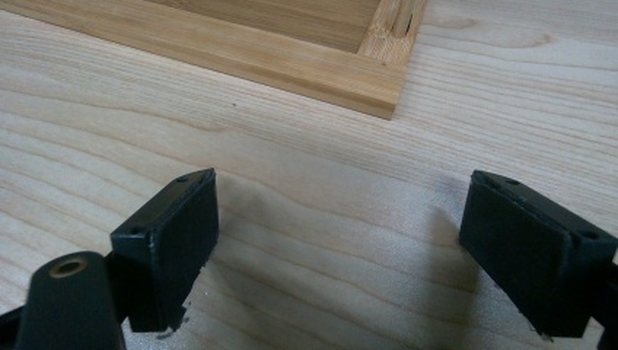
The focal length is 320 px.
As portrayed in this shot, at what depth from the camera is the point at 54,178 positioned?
0.112 m

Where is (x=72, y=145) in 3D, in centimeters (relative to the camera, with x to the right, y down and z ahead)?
(-8.9, -1.1, 11.9)

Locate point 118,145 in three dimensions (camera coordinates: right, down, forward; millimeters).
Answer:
(-71, -11, 118)

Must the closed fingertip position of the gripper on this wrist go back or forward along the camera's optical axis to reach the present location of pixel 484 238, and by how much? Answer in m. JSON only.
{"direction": "back", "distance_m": 0.031}

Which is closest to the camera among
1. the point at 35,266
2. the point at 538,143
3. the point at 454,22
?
the point at 35,266

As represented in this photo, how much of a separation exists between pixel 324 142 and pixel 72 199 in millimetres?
90

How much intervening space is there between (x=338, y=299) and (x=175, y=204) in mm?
55

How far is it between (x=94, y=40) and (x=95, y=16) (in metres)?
0.011

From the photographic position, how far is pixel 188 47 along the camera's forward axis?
0.130 meters

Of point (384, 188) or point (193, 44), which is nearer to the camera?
point (384, 188)

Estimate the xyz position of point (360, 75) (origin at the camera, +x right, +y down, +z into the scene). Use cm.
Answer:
(2.0, -3.8, 12.1)

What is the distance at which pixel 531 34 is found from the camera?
0.479 feet

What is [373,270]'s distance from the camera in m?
0.097

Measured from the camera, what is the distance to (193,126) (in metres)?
0.122

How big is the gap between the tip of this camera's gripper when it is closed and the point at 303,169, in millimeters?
13

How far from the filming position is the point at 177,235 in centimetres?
6.5

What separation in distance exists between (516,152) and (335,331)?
0.091 metres

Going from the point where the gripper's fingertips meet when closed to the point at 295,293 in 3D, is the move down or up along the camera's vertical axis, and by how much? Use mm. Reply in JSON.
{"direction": "down", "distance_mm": 29}

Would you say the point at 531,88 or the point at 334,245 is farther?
the point at 531,88

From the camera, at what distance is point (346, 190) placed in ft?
0.359

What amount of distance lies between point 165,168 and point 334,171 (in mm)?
61

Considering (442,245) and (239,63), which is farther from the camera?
(239,63)

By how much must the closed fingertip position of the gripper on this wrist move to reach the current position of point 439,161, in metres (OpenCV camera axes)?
(0.039, -0.011, 0.003)

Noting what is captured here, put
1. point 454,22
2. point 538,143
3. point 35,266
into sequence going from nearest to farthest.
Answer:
point 35,266, point 538,143, point 454,22

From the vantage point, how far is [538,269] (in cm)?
6.4

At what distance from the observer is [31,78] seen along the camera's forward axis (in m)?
0.134

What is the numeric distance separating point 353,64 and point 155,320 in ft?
0.347
